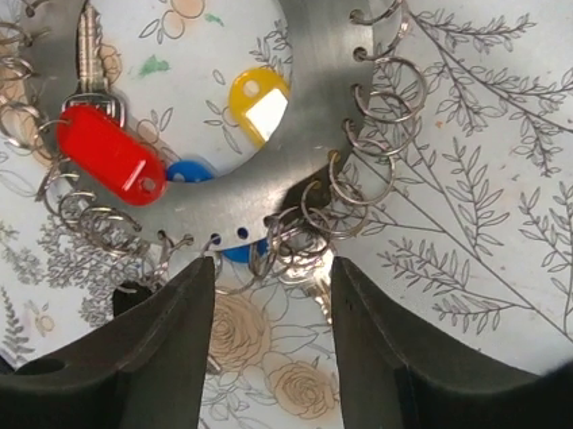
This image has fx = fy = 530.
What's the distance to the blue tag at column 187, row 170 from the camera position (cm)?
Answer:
20.2cm from the camera.
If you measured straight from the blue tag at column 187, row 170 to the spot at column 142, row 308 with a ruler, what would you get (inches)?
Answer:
Just about 4.1in.
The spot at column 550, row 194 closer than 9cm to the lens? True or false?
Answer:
false
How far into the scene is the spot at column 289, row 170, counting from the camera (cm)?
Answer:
Around 18.8cm.
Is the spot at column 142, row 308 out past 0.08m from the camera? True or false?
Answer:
true
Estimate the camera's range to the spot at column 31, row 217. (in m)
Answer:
Close to 0.232m.
